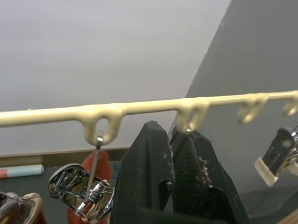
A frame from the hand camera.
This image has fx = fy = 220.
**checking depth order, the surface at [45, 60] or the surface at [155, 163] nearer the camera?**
the surface at [155, 163]

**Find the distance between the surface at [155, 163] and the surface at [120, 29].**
approximately 508 mm

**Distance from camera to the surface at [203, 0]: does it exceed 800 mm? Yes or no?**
no

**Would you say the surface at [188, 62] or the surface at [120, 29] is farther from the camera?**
the surface at [188, 62]

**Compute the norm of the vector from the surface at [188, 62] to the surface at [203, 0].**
approximately 175 mm

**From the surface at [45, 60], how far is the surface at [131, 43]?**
approximately 212 mm

